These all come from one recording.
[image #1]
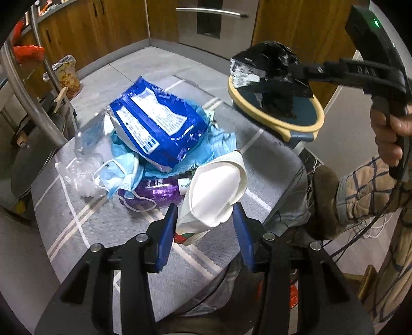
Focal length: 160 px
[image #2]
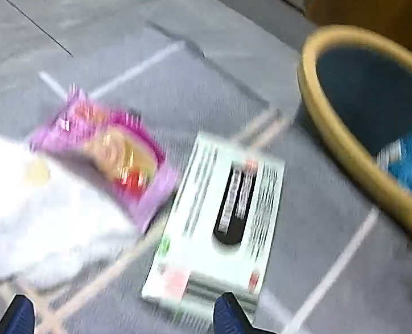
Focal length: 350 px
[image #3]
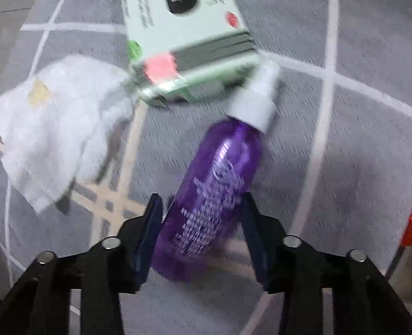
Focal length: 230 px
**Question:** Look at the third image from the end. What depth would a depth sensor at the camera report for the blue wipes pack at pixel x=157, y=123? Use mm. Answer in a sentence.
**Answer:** I'd estimate 203 mm.

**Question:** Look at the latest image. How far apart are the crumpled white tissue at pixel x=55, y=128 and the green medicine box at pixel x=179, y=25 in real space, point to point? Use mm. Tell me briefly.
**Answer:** Estimated: 111 mm.

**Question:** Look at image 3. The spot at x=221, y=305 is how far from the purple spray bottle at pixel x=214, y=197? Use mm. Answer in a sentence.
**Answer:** I get 84 mm.

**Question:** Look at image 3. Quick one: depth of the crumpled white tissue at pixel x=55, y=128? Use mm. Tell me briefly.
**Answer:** Estimated at 134 mm.

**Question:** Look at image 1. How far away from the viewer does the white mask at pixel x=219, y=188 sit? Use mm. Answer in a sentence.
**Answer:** It's about 95 mm away.

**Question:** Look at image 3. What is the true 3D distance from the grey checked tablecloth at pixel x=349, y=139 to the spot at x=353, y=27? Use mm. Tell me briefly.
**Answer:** Best guess: 80 mm.

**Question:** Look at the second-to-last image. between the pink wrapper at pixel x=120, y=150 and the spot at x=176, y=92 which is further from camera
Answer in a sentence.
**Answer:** The spot at x=176, y=92 is farther.

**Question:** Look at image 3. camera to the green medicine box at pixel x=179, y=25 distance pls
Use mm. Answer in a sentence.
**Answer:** The depth is 111 mm.

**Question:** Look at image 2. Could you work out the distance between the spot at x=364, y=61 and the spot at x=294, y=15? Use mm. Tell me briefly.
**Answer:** ~394 mm

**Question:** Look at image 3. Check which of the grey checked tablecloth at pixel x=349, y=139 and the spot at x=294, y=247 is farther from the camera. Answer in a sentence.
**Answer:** It would be the grey checked tablecloth at pixel x=349, y=139.

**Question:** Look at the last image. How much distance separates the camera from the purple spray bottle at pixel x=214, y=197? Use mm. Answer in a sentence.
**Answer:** The depth is 107 mm.

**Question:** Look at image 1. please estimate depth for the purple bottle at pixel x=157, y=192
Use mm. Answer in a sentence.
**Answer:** I'd say 206 mm.

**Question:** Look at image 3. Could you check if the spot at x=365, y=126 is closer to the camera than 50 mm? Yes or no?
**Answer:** no

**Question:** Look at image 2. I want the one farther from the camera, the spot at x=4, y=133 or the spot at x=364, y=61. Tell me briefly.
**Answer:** The spot at x=364, y=61, by depth.

